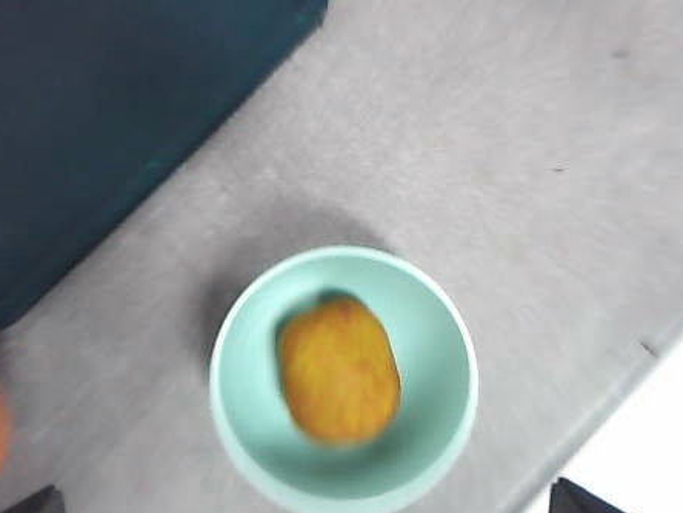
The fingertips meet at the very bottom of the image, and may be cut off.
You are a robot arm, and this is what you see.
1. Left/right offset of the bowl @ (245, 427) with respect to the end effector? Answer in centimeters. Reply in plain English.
Around 3.1 centimeters to the left.
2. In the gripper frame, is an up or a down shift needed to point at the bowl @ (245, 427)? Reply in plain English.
Shift down.
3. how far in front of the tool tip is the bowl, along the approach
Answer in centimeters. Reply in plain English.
Approximately 18.6 centimeters.
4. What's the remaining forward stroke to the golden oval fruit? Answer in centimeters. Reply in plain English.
19.2 centimeters along the approach axis.
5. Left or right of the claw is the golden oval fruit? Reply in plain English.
Looks like right.
